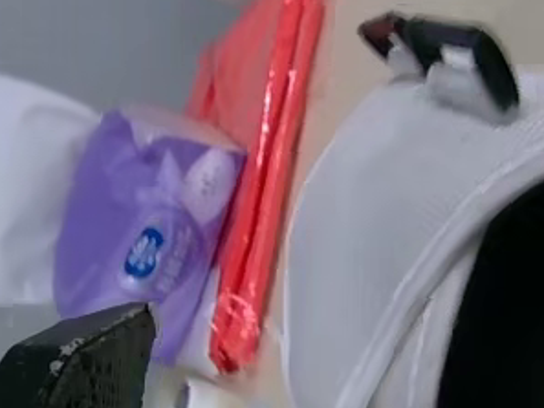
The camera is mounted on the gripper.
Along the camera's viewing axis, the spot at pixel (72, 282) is 411 mm out.
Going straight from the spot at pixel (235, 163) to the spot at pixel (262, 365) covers 108 mm.
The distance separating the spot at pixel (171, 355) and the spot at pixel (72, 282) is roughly 70 mm.
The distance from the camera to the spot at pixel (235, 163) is 391 mm.
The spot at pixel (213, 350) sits 388 mm from the camera.
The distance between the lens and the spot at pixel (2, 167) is 412 mm.
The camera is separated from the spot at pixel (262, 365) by 367 mm.
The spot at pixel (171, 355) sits 424 mm from the camera.
